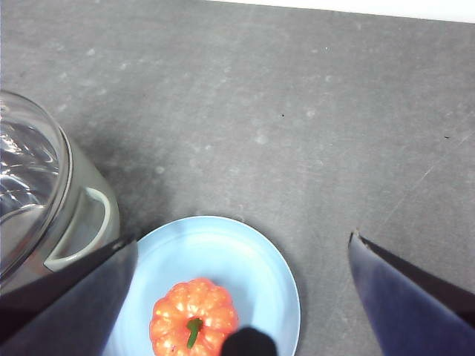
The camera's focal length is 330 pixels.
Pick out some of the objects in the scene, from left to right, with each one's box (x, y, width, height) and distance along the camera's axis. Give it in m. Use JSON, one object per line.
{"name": "metal pot with handle", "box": [0, 91, 137, 257], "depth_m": 0.267}
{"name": "light blue plate", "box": [104, 217, 197, 139], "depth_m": 0.371}
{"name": "orange toy pumpkin", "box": [149, 278, 89, 78], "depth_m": 0.289}

